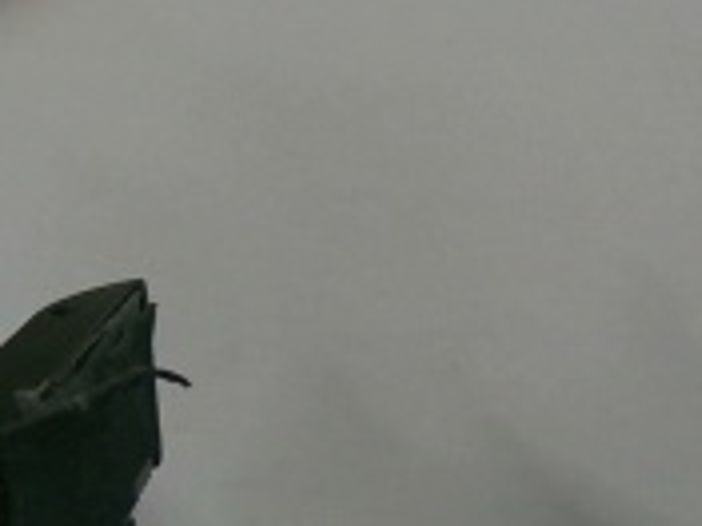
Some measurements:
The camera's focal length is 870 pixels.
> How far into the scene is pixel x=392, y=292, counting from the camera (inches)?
It's roughly 5.7 inches from the lens.
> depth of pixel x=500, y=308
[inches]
About 5.7 inches from the camera.
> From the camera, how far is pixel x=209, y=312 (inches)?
The camera is 5.5 inches from pixel x=209, y=312.
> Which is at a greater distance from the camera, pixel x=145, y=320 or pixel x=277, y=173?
It's pixel x=277, y=173.
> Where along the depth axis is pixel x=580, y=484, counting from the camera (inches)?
I'd say 5.1 inches.
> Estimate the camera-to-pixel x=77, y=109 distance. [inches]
I'd say 6.2 inches.
